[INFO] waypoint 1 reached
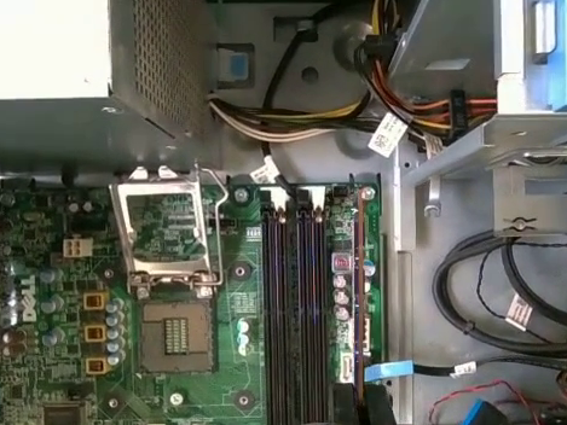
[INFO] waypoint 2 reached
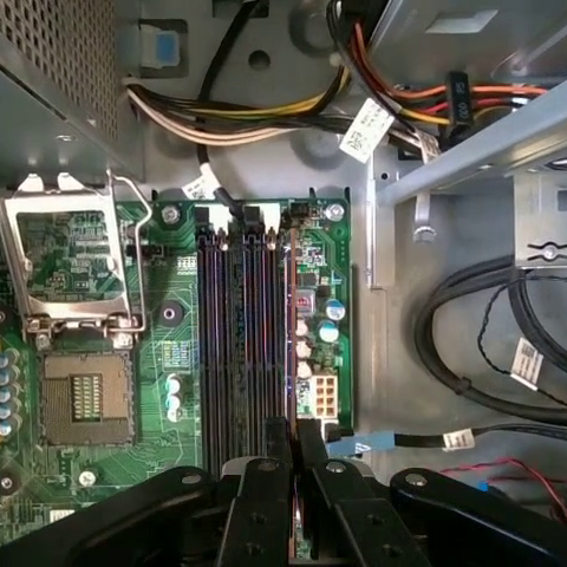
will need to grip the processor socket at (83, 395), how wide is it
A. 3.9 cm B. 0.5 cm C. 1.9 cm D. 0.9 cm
A. 3.9 cm
